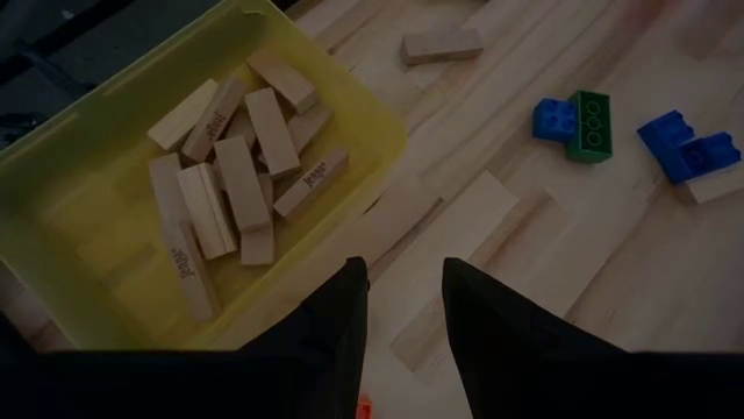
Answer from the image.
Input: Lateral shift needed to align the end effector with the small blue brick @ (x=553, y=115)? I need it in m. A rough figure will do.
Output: right 0.15
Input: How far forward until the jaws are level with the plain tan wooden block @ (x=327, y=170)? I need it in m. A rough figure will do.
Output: 0.20
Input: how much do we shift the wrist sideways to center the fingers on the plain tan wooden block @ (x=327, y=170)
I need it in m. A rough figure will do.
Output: left 0.05
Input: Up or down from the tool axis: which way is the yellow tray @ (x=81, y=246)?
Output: down
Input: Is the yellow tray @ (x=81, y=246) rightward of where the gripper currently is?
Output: no
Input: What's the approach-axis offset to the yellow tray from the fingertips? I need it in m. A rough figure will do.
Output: 0.17
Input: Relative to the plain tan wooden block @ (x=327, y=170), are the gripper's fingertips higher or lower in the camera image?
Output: lower
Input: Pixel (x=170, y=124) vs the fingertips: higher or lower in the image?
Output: higher
